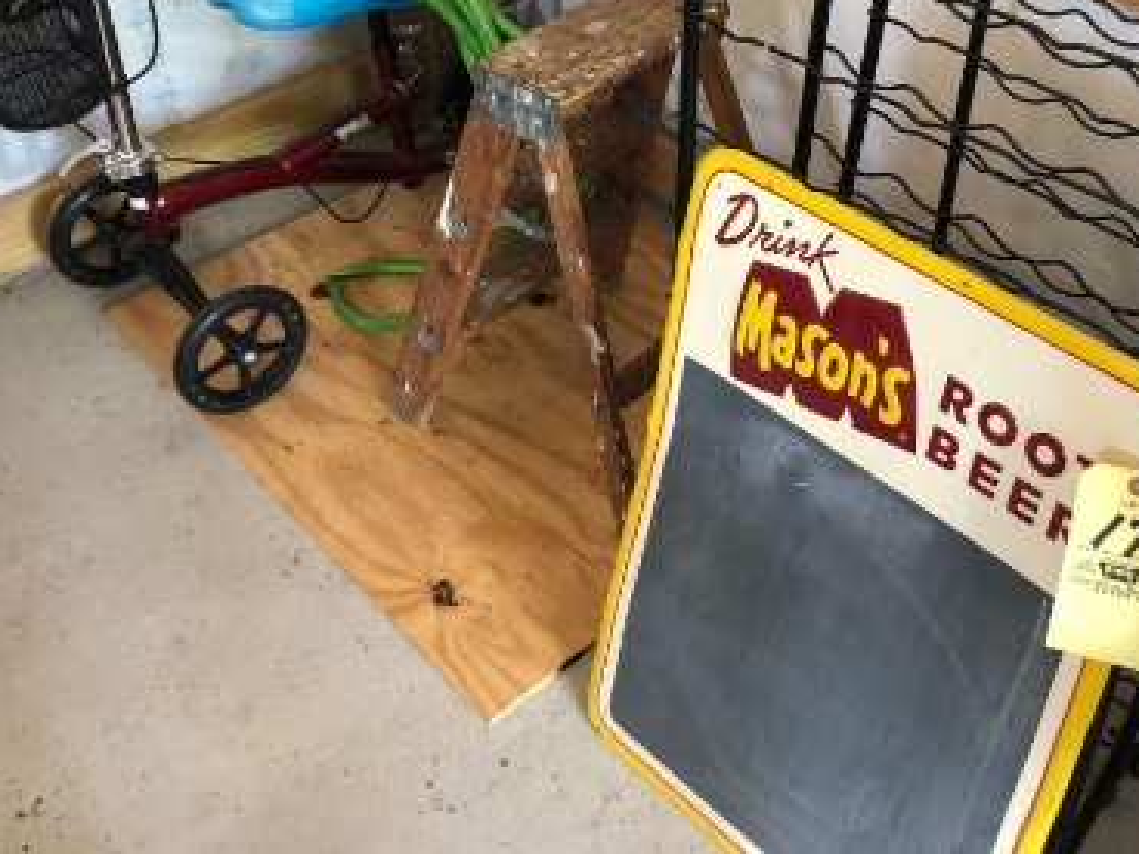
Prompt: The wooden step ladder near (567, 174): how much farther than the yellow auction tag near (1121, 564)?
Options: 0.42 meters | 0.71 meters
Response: 0.42 meters

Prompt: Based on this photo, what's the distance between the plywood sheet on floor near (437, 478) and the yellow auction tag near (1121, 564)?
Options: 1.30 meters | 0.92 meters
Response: 0.92 meters

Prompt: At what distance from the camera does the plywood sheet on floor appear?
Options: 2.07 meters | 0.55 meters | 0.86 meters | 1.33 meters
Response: 2.07 meters

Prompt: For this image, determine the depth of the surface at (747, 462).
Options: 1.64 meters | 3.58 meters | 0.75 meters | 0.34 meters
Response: 1.64 meters

